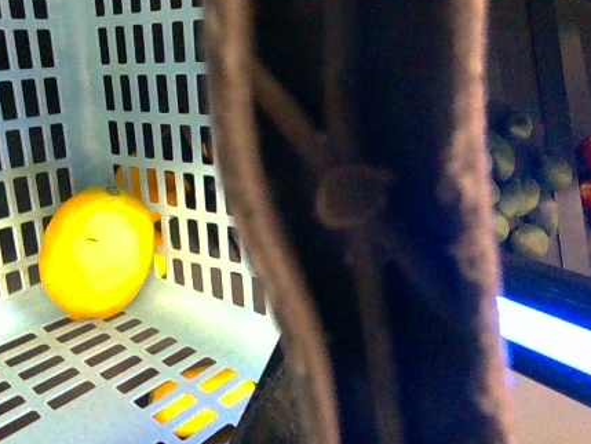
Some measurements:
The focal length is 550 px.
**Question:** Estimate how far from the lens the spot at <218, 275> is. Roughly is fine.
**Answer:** 32 centimetres.

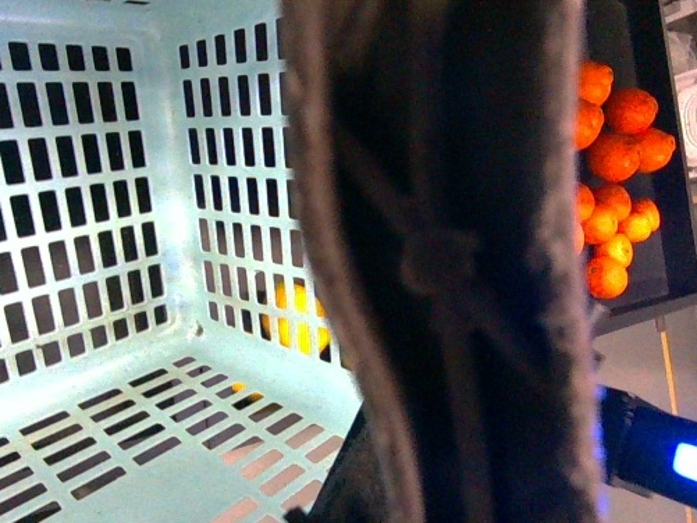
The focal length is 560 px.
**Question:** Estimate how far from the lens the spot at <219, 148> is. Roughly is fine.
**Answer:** 31 centimetres.

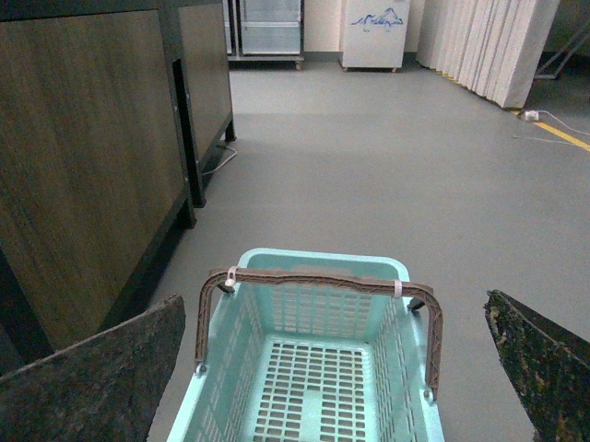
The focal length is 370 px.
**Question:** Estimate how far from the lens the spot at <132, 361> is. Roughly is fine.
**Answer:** 8 centimetres.

